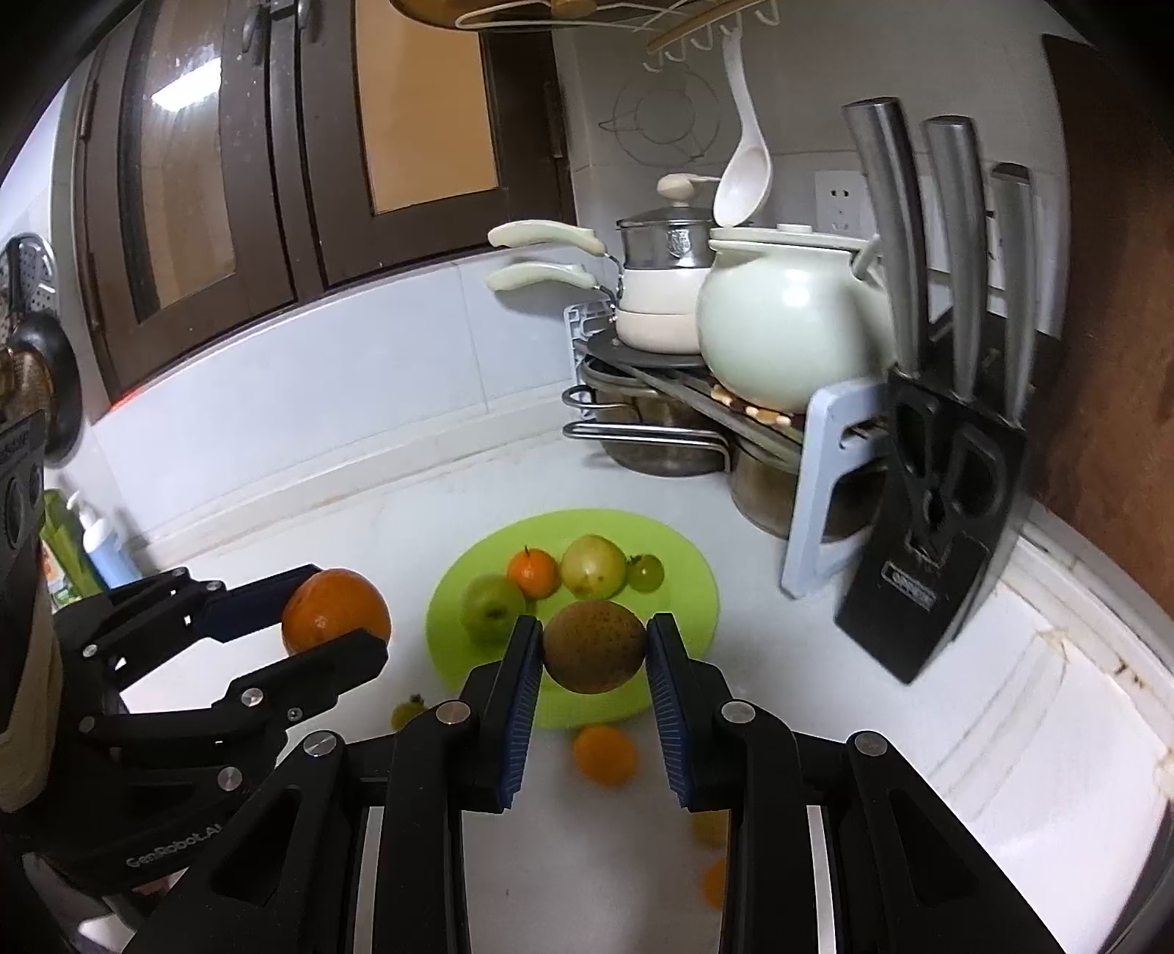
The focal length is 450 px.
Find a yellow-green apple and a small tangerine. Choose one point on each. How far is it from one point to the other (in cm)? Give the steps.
Yellow-green apple: pixel (591, 563), depth ≈ 32.7 cm
Small tangerine: pixel (532, 569), depth ≈ 34.3 cm
Difference across the image ≈ 4.6 cm
Depth difference = 34.3 - 32.7 = 1.6 cm
Straight-line distance = √(difference across the image² + depth difference²) = √(4.6² + 1.6²) = 4.9 cm
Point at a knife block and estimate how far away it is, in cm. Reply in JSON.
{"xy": [948, 530], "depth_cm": 19.2}
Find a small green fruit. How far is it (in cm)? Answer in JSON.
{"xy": [644, 572], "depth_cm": 34.0}
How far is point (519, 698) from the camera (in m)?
0.087
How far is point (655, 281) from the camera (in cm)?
39.9
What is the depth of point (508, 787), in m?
0.070
